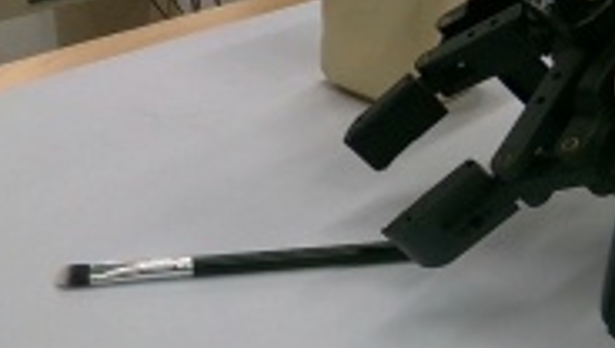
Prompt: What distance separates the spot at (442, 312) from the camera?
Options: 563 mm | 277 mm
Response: 277 mm

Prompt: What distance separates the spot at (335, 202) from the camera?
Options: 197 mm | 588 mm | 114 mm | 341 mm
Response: 341 mm

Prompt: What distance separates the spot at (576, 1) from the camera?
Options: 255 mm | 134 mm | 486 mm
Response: 255 mm

